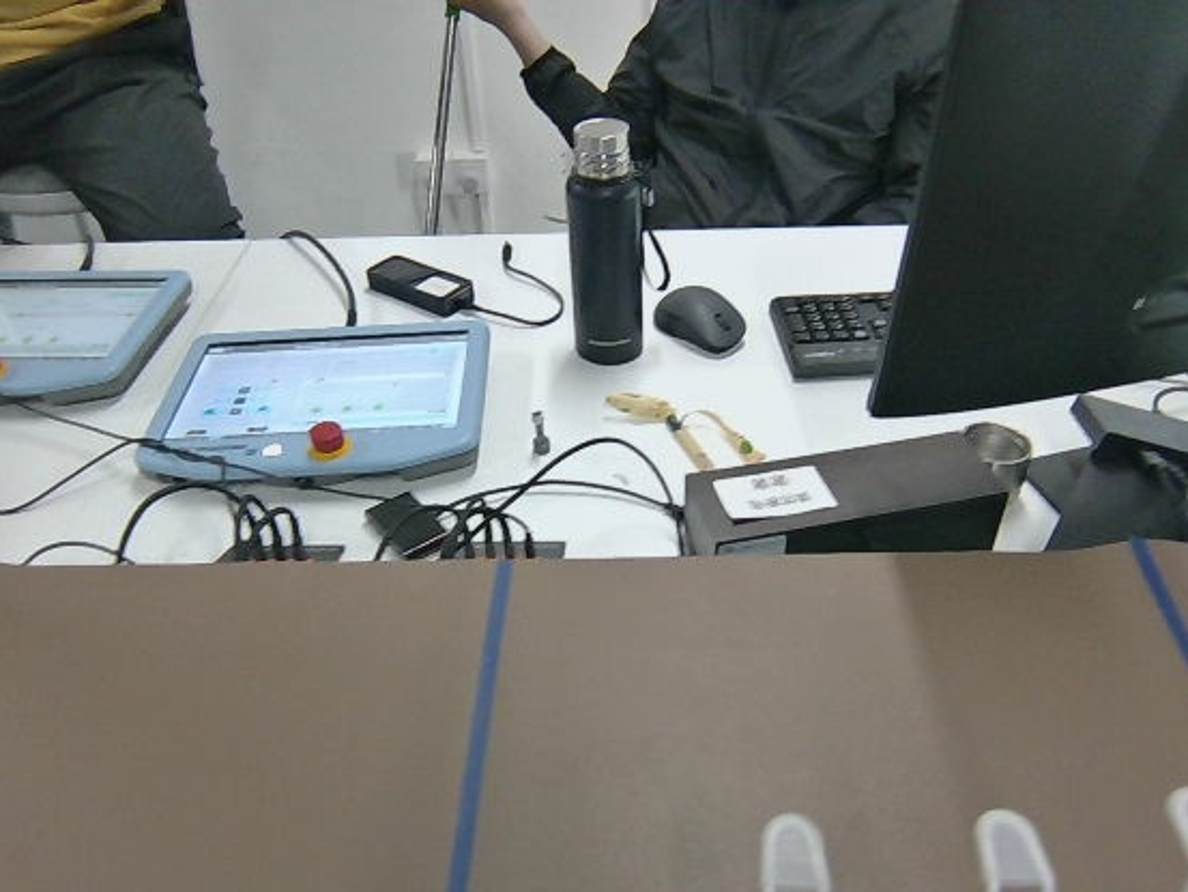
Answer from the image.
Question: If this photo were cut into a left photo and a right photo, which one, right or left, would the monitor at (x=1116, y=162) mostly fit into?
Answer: right

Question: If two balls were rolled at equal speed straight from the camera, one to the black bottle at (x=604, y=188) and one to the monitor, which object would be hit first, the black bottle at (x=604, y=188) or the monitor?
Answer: the monitor

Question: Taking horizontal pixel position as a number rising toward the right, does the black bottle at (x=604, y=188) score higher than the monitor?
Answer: no

